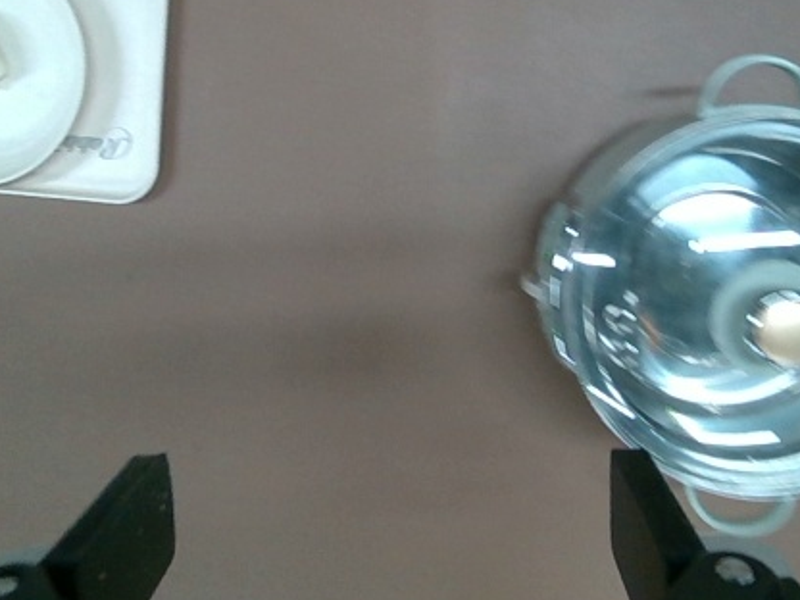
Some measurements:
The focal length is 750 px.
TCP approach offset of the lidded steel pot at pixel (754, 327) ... 24.2 centimetres
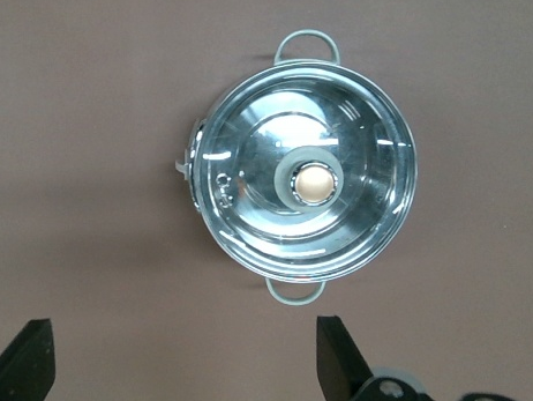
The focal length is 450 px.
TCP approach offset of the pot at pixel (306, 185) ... 26.8 centimetres
